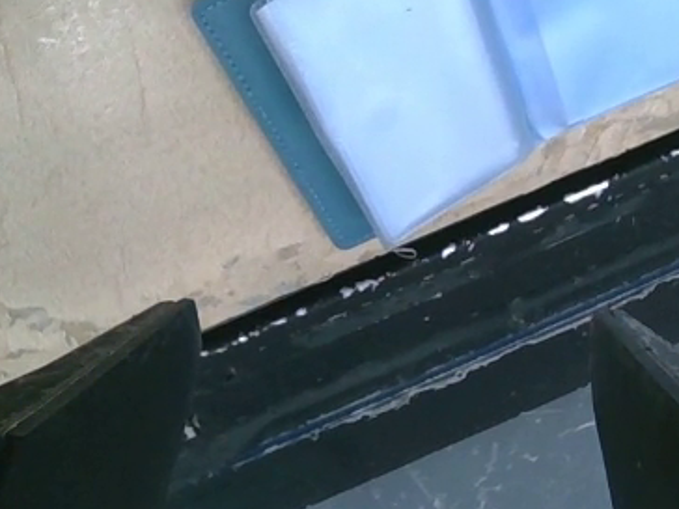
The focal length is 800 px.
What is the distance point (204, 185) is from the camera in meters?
0.260

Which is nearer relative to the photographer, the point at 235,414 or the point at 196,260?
the point at 196,260

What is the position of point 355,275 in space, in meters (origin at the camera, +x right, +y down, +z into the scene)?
(0.007, 0.007, 0.299)

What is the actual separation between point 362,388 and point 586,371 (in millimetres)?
104

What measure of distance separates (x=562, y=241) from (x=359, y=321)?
85 millimetres

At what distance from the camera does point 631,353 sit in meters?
0.116

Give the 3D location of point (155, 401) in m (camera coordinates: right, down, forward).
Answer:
(-0.028, 0.022, 0.130)

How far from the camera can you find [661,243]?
12.69 inches

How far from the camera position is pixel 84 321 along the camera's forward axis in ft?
0.933

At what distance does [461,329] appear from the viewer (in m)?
0.326

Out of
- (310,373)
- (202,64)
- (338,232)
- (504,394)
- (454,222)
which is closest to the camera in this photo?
(202,64)

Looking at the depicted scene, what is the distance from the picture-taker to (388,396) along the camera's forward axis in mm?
338

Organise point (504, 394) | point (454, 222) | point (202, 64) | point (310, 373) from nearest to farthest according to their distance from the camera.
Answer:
1. point (202, 64)
2. point (454, 222)
3. point (310, 373)
4. point (504, 394)

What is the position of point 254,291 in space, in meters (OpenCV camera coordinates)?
(-0.029, 0.013, 0.294)

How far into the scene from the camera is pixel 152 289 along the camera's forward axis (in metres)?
0.283

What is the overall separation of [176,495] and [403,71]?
206 millimetres

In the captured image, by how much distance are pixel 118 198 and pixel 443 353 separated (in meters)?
0.148

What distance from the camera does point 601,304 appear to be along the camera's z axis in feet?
1.086

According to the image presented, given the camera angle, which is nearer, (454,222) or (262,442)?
(454,222)

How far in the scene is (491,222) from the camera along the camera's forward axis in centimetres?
29.7

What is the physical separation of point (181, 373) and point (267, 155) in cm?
12.6

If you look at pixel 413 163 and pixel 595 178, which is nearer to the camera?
pixel 413 163

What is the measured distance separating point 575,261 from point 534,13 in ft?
0.385
